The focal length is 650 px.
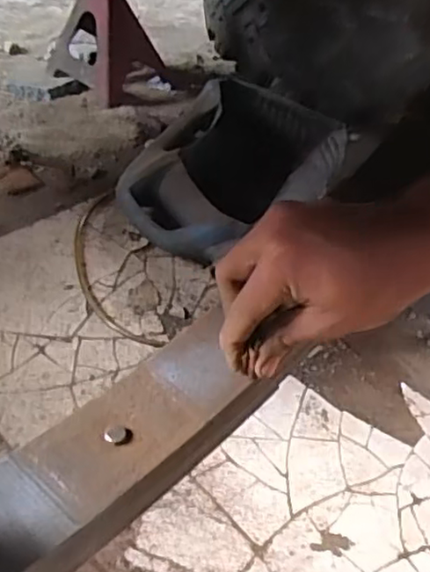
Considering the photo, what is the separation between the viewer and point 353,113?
3.762 feet

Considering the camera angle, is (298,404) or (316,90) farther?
(316,90)

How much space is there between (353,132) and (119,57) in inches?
17.58

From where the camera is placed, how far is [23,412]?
2.213ft

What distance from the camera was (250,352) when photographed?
0.40 meters

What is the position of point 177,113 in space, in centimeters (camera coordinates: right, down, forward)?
(-6.4, -29.2, 111.4)

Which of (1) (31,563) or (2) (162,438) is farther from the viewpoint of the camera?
(2) (162,438)

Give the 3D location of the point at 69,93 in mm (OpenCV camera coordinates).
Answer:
(-258, -342, 1172)

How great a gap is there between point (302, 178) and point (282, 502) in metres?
0.43

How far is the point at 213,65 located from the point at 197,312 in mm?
697

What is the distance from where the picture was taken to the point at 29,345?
0.74 meters

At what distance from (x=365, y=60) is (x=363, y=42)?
0.03 metres

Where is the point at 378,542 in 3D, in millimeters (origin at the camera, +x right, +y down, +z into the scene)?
(152, 239, 604)

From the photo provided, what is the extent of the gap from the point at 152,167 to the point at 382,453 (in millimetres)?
463

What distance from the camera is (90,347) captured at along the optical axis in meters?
0.75

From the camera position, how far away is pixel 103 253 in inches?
33.77

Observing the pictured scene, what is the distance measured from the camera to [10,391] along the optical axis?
0.69 meters

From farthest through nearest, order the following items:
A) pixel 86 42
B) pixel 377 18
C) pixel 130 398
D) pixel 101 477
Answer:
pixel 86 42 > pixel 377 18 > pixel 130 398 > pixel 101 477

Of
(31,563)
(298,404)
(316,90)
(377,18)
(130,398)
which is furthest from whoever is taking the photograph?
(316,90)

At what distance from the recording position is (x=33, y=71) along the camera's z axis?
125.5 centimetres

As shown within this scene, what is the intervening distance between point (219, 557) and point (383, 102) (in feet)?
2.65

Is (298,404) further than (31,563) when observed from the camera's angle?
Yes

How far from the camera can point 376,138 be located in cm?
115.0
